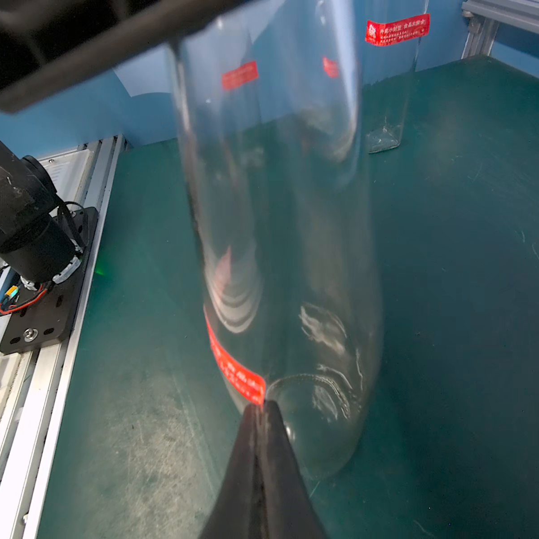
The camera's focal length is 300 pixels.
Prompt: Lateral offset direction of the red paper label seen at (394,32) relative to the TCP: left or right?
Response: Right

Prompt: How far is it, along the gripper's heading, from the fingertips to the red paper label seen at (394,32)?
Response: Roughly 33.9 cm

